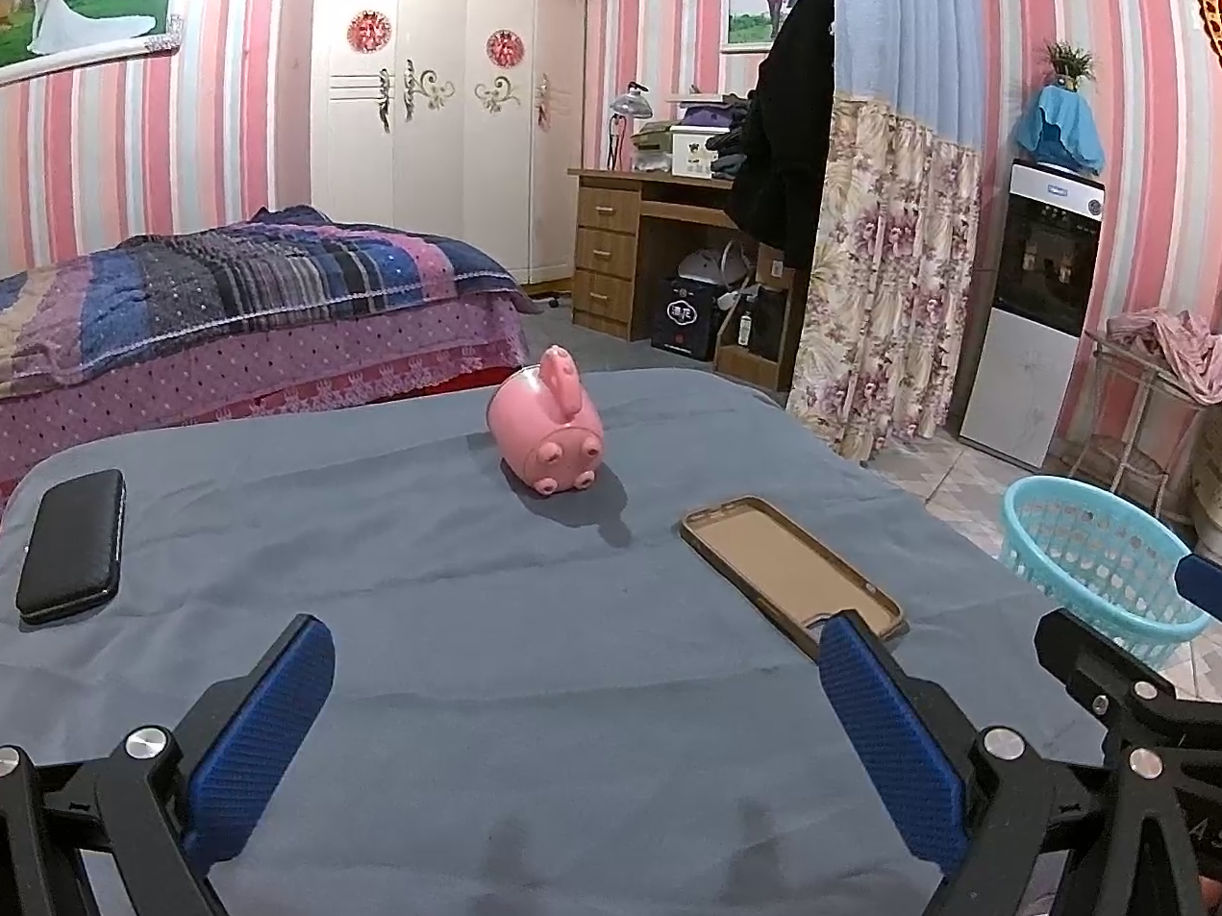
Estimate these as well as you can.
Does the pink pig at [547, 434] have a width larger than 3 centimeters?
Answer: yes
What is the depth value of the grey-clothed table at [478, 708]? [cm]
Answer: 25.2 centimeters
